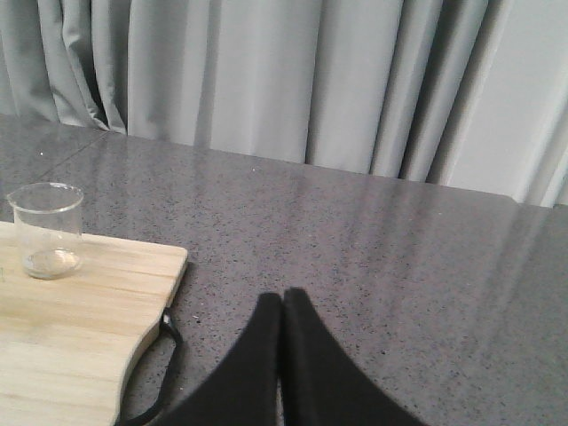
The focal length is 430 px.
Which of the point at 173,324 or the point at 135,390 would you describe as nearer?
the point at 135,390

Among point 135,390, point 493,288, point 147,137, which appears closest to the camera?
point 135,390

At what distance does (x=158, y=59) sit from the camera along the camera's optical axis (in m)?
0.67

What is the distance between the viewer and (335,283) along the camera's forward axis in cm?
42.5

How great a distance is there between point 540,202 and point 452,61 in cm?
28.3

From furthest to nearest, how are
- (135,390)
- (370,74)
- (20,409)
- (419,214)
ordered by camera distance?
(370,74) → (419,214) → (135,390) → (20,409)

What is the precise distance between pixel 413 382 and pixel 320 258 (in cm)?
16.7

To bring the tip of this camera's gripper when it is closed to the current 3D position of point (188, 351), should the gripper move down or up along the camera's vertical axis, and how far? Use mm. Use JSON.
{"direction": "down", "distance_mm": 75}

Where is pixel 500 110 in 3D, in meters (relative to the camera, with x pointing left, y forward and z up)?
(-0.331, 0.681, 0.145)

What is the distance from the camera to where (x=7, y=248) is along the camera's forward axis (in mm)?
364

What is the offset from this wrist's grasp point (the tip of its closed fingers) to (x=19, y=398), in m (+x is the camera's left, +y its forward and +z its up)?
(0.149, 0.124, -0.075)

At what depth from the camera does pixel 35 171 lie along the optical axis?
54.2cm

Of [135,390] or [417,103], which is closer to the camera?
[135,390]

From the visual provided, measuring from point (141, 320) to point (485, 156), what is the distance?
61.1 cm

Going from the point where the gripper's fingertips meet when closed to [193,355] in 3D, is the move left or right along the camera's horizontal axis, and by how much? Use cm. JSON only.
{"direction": "left", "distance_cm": 6.8}

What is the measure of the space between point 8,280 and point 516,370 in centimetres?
40.3

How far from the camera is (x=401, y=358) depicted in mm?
345

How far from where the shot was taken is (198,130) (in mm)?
731

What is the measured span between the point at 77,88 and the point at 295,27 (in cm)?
34.7

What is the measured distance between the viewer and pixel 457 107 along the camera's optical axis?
703mm

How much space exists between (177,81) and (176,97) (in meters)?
0.03

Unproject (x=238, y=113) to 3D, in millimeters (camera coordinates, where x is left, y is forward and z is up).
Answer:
(80, 713, 148)

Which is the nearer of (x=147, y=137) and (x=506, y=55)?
(x=506, y=55)

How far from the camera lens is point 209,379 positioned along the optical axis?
7.5cm

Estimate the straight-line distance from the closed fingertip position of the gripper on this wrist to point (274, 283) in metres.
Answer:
0.29

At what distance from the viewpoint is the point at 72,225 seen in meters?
0.33

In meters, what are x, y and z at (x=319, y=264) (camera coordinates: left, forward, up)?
(-0.033, 0.453, -0.063)
